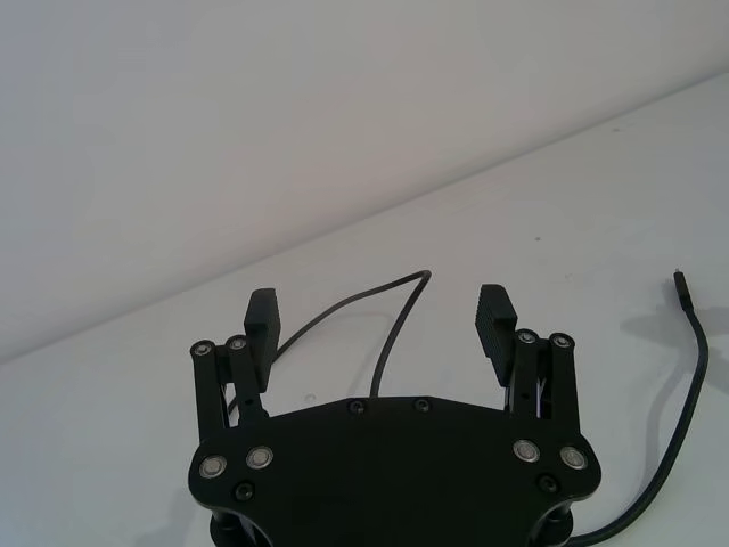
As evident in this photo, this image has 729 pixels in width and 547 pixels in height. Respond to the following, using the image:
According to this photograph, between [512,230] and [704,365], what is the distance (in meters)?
0.209

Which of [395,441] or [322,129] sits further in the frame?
[322,129]

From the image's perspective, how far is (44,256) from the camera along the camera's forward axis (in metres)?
0.428

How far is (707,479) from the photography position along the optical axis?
0.745ft

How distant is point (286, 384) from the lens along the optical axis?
1.163ft

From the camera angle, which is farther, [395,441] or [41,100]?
[41,100]

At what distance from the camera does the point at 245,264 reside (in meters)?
0.516

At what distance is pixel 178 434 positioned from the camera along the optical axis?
0.350 metres

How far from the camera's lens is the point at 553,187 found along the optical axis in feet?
1.605

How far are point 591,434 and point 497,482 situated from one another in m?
0.210

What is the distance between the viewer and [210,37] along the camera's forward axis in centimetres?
38.8

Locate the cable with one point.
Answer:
(393, 331)

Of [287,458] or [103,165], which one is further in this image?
[103,165]

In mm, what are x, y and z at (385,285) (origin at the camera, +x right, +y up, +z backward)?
(21, -9, -420)

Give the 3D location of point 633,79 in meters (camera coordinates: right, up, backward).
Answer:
(0.352, 0.255, -0.577)

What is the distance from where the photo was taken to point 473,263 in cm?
41.9

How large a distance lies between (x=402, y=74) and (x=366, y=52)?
0.155 feet

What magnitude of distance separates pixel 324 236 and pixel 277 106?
0.501ft
